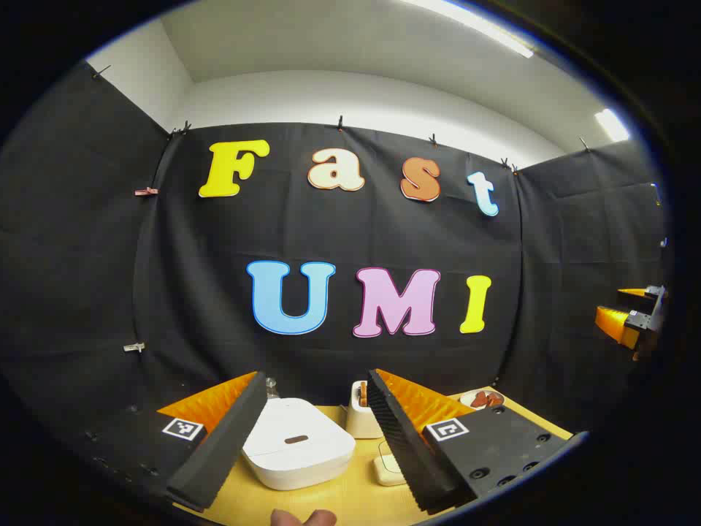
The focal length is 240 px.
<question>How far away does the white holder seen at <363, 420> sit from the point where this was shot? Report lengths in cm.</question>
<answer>Estimated at 52.1 centimetres.</answer>
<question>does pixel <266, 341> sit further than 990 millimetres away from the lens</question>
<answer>No.</answer>
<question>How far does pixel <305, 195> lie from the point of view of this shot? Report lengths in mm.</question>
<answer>863 millimetres or so.</answer>
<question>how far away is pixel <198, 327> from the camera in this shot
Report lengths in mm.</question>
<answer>Close to 735 millimetres.</answer>
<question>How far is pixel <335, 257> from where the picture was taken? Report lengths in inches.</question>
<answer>The depth is 34.0 inches.</answer>
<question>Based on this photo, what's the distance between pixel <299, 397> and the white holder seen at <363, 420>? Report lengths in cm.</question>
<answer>About 37.9 centimetres.</answer>
